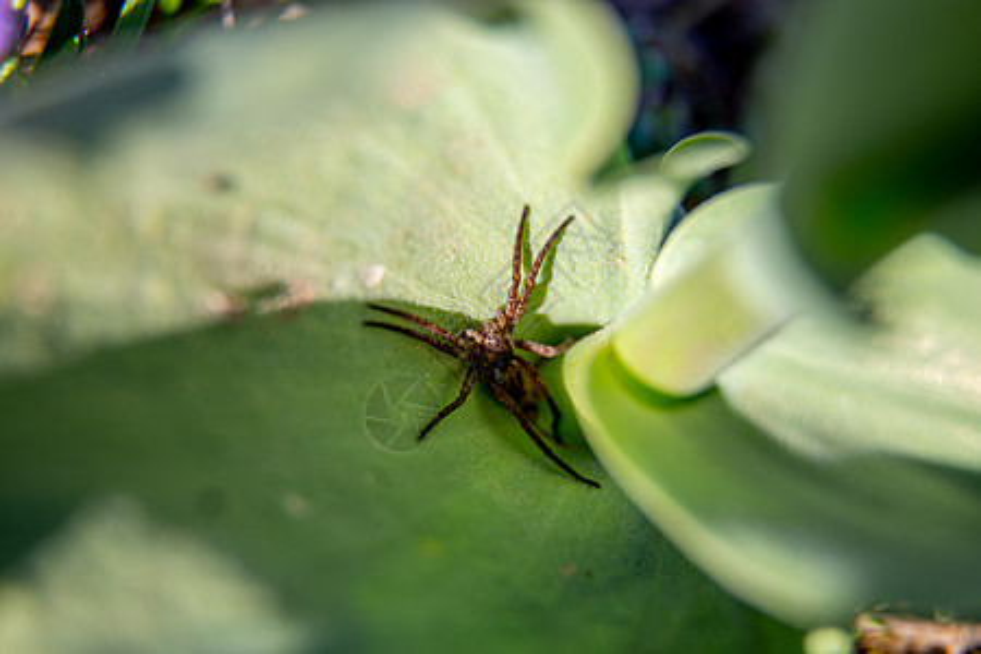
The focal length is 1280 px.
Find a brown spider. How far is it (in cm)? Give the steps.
Location: (498, 354)
Edges: (522, 212), (574, 478)
Apparent size = sqrt((574 - 522)^2 + (478 - 212)^2) = 271 px
Physical size ≈ 2.8 cm
Depth = focal length * physical size / apparent size = 1280 * 2.8 / 271 = 13.2 cm
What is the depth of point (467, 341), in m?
0.130
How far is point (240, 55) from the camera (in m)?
0.095
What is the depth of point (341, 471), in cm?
10.9
